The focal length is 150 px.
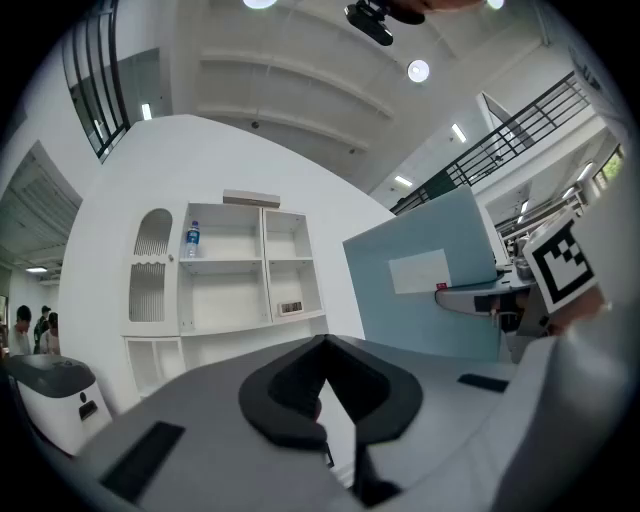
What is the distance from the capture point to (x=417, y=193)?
341.2 centimetres

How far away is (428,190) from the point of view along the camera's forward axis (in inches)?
126.59

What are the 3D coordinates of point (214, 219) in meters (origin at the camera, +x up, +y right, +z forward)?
(0.225, -0.639, 0.780)

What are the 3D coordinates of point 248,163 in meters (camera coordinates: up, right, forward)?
(0.838, -0.649, 1.145)

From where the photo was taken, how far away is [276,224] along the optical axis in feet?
3.15

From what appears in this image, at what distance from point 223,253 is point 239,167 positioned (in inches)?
31.30

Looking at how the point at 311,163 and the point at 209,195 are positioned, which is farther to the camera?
the point at 311,163

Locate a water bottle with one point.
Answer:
(191, 238)

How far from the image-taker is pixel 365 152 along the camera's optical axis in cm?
403.9

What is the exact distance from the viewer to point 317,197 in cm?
135.5

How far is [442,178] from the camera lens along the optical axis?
9.557 ft

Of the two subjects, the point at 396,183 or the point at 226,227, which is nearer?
the point at 226,227

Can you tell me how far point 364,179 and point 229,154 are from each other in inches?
163.61

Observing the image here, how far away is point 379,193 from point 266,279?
4.76 m

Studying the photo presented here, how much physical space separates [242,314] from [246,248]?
41.0 cm

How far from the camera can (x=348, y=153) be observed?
388.4cm

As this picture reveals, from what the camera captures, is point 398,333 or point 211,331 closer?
point 398,333

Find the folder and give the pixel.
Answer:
(429, 282)

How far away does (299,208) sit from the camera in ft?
3.97
